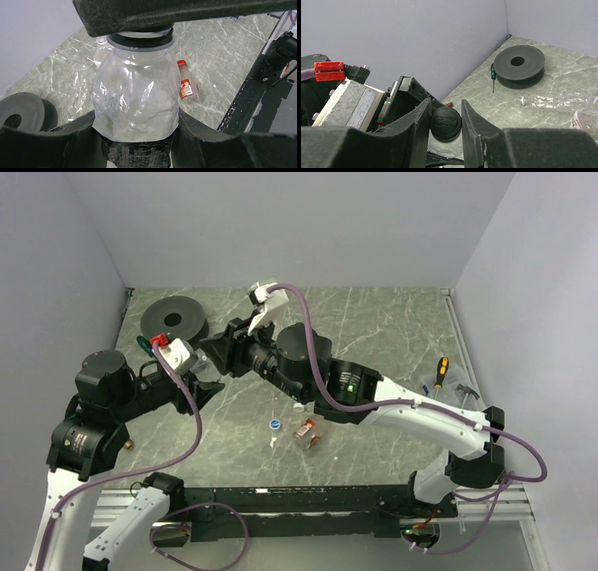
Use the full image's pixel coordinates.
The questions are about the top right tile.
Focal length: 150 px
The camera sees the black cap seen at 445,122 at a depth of 14 centimeters.
